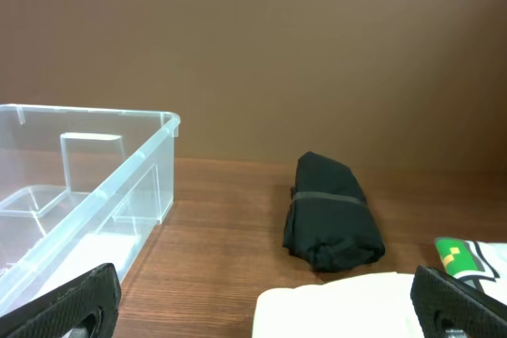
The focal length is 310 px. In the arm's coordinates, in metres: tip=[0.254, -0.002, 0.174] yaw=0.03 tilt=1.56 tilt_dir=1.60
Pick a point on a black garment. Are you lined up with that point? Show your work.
Black garment: at (333, 238)
Spot straight below the gripper: below the image
Gap right in the image ≈ 0.076 m
Gap up in the image ≈ 0.208 m
Image right, in the arm's axes = (cos(yaw), sin(yaw)) = (cos(0.03), sin(0.03)) = (1.000, 0.030)
Image up, in the arm's axes = (-sin(yaw), cos(yaw)) = (-0.030, 1.000)
Move = gap right × image right + gap up × image up = 0.076 × (1.000, 0.030) + 0.208 × (-0.030, 1.000) = (0.070, 0.210) m
Target = tip + move = (0.254, -0.002) + (0.070, 0.210) = (0.324, 0.208) m
Length of the move = √(0.070² + 0.210²) = 0.221 m
Lined up (within 0.02 m)? 0.221 ≥ 0.02, so no
